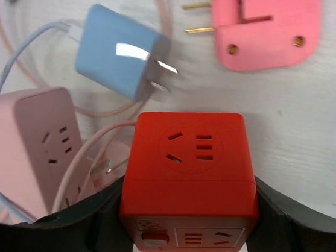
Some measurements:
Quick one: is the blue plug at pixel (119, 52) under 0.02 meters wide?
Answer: Nope.
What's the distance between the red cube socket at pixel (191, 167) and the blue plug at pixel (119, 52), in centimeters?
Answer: Roughly 7.6 centimeters.
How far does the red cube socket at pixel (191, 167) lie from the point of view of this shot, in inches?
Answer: Roughly 4.3 inches.
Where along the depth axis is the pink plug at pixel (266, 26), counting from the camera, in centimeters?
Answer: Roughly 12.6 centimeters.
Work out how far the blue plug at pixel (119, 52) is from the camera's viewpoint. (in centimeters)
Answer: Roughly 12.9 centimeters.
